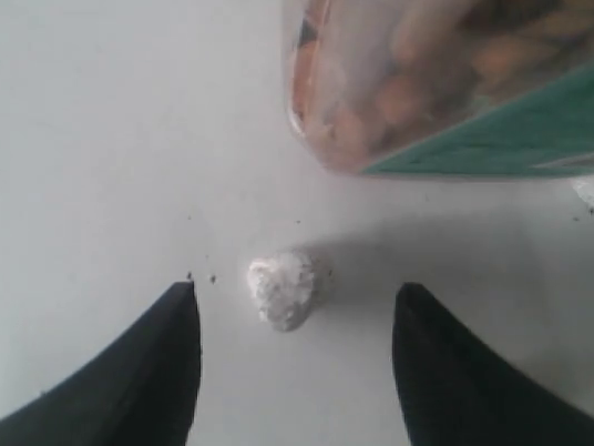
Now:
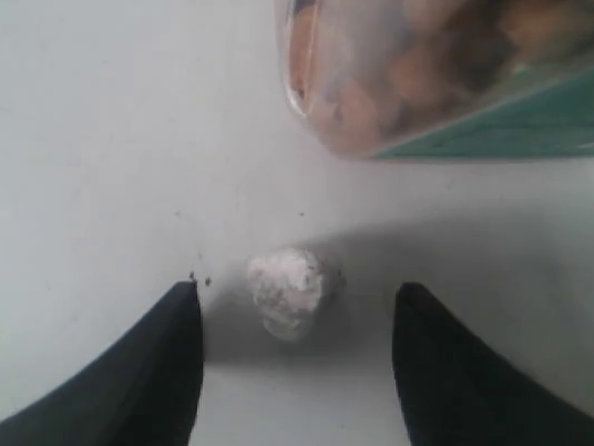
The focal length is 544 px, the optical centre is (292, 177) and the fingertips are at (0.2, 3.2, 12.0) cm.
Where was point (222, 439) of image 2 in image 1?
[221, 422]
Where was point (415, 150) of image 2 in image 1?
[396, 166]
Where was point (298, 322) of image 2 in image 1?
[291, 314]
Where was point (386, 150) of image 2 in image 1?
[372, 165]
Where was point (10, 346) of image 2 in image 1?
[38, 330]
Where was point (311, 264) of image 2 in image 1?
[305, 263]
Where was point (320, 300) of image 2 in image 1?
[311, 294]
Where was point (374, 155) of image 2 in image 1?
[362, 171]
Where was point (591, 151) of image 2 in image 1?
[550, 171]
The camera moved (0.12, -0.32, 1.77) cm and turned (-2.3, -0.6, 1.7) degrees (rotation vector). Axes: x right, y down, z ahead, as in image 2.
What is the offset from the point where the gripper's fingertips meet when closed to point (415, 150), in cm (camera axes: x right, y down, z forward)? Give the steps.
Same point in image 1: (396, 166)
Lens distortion: small, but the point shifts too little to triangulate reliably
Depth ≈ 11.0 cm
Right of the camera = (x - centre x) · depth / focal length = (415 - 292) · 11.0 / 544 = 2.5 cm
Down from the camera = (y - centre y) · depth / focal length = (150 - 177) · 11.0 / 544 = -0.5 cm
From the fingertips = (right, down, depth) - fingertips = (2.5, -0.5, 11.0) - (0.2, 3.2, 12.0) = (2.3, -3.7, -1.0) cm
Between the fingers? no
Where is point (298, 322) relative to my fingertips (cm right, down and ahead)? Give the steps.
Same point in image 1: (291, 314)
Lens distortion: small
With the camera's turn undone = (291, 314) rotated by (2.3, 0.6, -1.7) degrees = (300, 291)
Shift in y = 291 - 322 = -31 px
Pixels from centre = 291 - 177 = 114 px
Depth = (focal length · move down - pixels from centre · move ahead) / shift = (544 · (-0.32) - 114 · 1.77) / (-31) = (-174.08 - 201.78) / (-31) = -375.86 / (-31) = 12.1 cm
Right of the camera = (x - centre x) · depth / focal length = (298 - 292) · 12.1 / 544 = 0.1 cm
Down from the camera = (y - centre y) · depth / focal length = (322 - 177) · 12.1 / 544 = 3.2 cm
From the fingertips = (right, down, depth) - fingertips = (0.1, 3.2, 12.1) - (0.2, 3.2, 12.0) = (-0.1, 0.0, 0.1) cm
Between the fingers? yes
